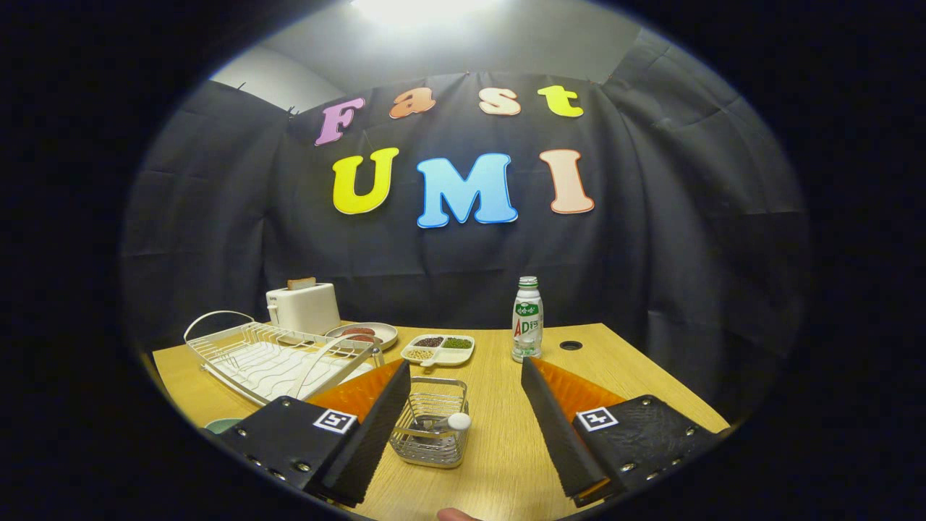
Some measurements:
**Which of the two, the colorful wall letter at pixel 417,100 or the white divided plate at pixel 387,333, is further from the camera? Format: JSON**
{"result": "colorful wall letter"}

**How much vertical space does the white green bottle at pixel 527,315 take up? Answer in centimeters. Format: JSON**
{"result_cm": 19.4}

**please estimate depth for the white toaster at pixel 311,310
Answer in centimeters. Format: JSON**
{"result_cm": 53.0}

